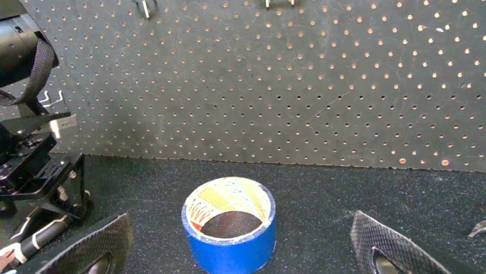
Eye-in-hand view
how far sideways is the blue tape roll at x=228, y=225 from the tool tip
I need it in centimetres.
left by 1.8 centimetres
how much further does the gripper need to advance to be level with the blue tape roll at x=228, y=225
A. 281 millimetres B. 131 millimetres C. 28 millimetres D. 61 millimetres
B. 131 millimetres
